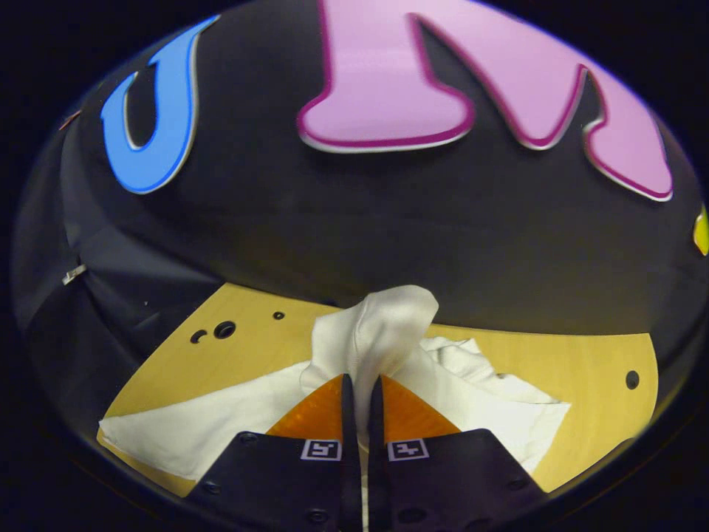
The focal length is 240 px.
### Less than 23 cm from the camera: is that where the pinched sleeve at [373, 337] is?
yes

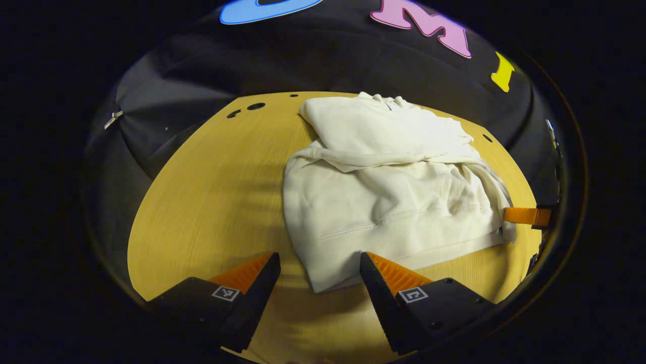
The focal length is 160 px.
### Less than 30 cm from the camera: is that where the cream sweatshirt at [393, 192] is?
yes

